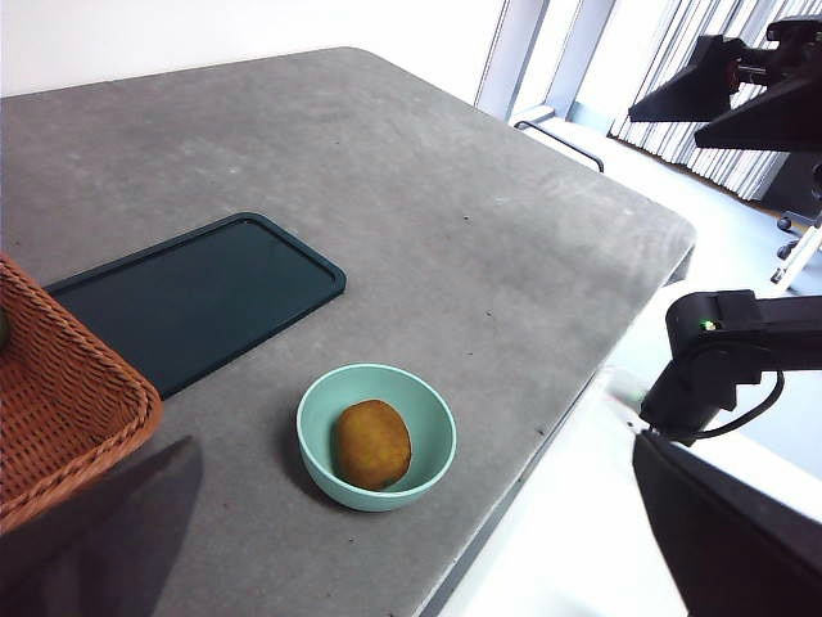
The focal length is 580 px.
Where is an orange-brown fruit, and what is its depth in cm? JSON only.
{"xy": [373, 444], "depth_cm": 43.6}
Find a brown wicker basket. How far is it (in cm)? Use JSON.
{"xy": [50, 386], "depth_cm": 42.6}
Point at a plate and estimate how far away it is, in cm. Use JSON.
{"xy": [193, 302], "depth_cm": 55.2}
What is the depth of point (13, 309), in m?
0.438
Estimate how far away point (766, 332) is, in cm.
47.9
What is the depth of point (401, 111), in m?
1.022
